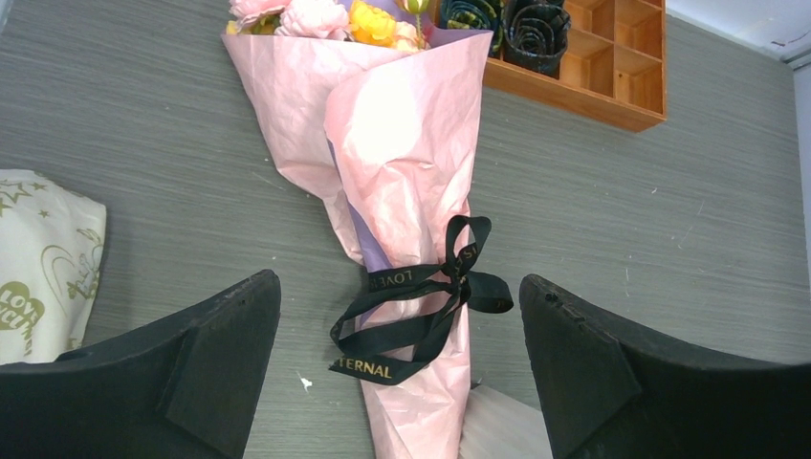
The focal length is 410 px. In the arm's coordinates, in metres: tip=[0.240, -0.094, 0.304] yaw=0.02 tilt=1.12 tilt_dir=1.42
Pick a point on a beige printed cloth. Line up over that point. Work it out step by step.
Beige printed cloth: pixel (52, 219)
Going straight down, the gripper lands at: (305, 308)
Error right in the picture ≈ -0.198 m
Error up in the picture ≈ 0.059 m
Picture right, in the arm's axes = (cos(yaw), sin(yaw)) = (cos(0.02), sin(0.02)) = (1.000, 0.020)
Picture up, in the arm's axes = (-sin(yaw), cos(yaw)) = (-0.020, 1.000)
Move = error right × picture right + error up × picture up = -0.198 × (1.000, 0.020) + 0.059 × (-0.020, 1.000) = (-0.199, 0.055) m
New position = tip + move = (0.240, -0.094) + (-0.199, 0.055) = (0.041, -0.039) m
Length of the move = √((-0.199)² + 0.055²) = 0.206 m
Lined up before the move (within 0.02 m)? 0.206 ≥ 0.02, so no
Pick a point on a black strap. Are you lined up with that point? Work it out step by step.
Black strap: pixel (477, 289)
Going straight down, the gripper lands at: (305, 308)
Error right in the picture ≈ 0.151 m
Error up in the picture ≈ 0.017 m
Picture right, in the arm's axes = (cos(yaw), sin(yaw)) = (cos(0.02), sin(0.02)) = (1.000, 0.020)
Picture up, in the arm's axes = (-sin(yaw), cos(yaw)) = (-0.020, 1.000)
Move = error right × picture right + error up × picture up = 0.151 × (1.000, 0.020) + 0.017 × (-0.020, 1.000) = (0.151, 0.020) m
New position = tip + move = (0.240, -0.094) + (0.151, 0.020) = (0.391, -0.074) m
Length of the move = √(0.151² + 0.020²) = 0.152 m
Lined up (within 0.02 m)? 0.152 ≥ 0.02, so no
